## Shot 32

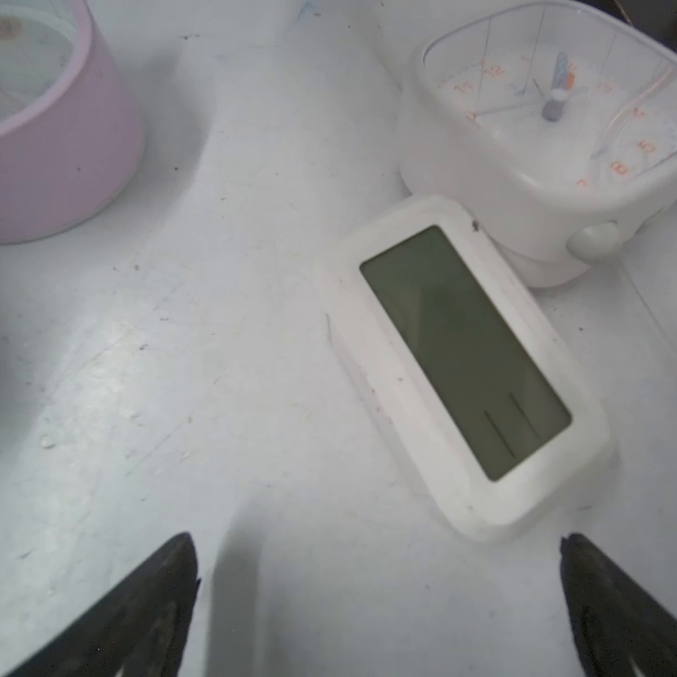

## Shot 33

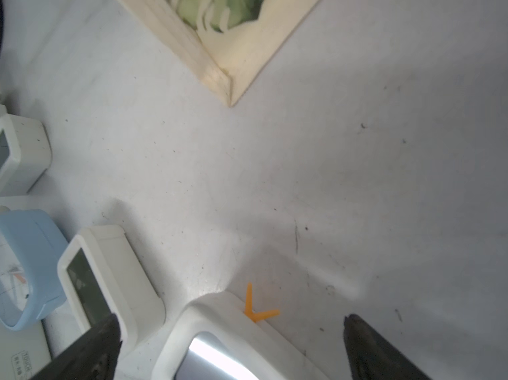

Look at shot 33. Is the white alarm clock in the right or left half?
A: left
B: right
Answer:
A
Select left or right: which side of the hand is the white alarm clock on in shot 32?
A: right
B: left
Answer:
A
